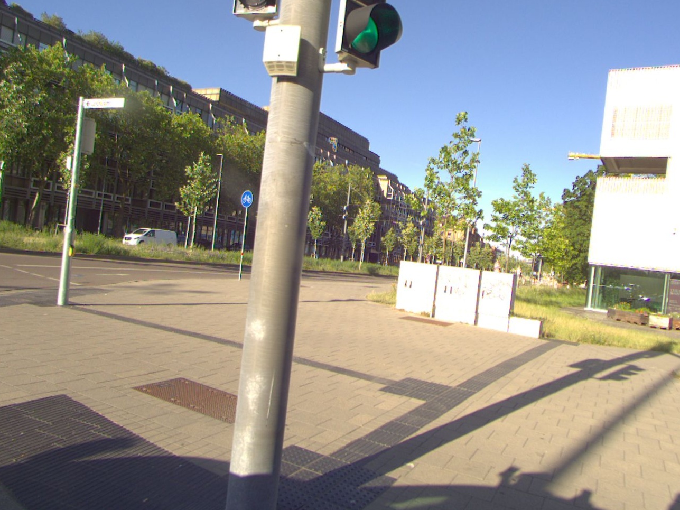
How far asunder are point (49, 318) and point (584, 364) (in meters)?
8.76

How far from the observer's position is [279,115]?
2744mm

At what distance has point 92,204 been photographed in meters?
61.5

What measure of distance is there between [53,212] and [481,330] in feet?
207

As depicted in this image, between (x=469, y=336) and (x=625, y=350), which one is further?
(x=625, y=350)

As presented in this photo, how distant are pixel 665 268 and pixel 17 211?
6371 centimetres

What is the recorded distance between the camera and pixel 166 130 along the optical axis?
175 ft

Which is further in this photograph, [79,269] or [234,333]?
[79,269]

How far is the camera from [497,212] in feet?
108

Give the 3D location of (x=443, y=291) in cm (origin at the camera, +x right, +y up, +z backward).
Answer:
(281, -97, -1407)

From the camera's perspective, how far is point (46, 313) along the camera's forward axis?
8496 millimetres

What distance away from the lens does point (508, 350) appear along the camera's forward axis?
9749 millimetres

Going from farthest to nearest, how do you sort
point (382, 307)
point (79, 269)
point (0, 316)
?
point (79, 269) > point (382, 307) > point (0, 316)

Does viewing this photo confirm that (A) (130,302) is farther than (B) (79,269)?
No

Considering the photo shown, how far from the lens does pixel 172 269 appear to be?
21.5 m

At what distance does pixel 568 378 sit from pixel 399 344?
279cm

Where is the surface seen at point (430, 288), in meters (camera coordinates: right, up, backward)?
(2.50, -0.89, -14.28)

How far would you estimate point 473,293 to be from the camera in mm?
13609

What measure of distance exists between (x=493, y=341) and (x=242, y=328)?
5.36 meters

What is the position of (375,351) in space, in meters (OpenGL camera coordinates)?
(0.57, -1.47, -8.25)

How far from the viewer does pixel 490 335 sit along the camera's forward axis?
11.8 metres

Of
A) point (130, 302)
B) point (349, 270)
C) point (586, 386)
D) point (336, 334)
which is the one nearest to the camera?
point (586, 386)

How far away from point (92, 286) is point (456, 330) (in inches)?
363
